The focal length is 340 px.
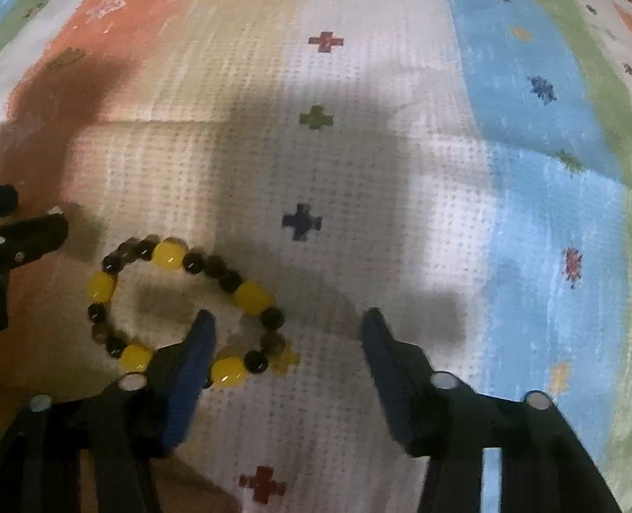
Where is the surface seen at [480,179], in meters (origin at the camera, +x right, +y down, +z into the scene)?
(0.077, -0.035, 0.139)

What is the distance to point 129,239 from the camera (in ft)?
0.440

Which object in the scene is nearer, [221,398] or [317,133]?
[221,398]

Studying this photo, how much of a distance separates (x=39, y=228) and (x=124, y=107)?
0.086 m

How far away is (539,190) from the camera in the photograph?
13.8 cm

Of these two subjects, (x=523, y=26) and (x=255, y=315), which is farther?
(x=523, y=26)

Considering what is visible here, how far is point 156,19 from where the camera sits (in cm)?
16.9

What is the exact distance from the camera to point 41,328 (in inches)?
4.74

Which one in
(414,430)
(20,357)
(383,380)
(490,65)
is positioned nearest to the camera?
(414,430)

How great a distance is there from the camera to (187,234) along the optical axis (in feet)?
0.448

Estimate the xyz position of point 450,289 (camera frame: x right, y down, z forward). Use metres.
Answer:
(0.056, 0.014, 0.132)

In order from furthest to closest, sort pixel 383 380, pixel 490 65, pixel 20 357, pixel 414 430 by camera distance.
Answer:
pixel 490 65
pixel 20 357
pixel 383 380
pixel 414 430

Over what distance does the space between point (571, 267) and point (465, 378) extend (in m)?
0.082

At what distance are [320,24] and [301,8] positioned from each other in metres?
0.022

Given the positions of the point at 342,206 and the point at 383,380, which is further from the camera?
the point at 342,206

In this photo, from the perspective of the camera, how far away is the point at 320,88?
0.153 metres

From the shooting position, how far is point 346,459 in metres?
0.116

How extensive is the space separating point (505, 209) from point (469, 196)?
20 mm

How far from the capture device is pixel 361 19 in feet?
0.552

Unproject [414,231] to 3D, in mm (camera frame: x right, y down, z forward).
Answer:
(41, -10, 136)

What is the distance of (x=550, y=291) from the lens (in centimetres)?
13.3

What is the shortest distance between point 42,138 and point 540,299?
0.287 meters

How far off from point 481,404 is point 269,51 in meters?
0.187
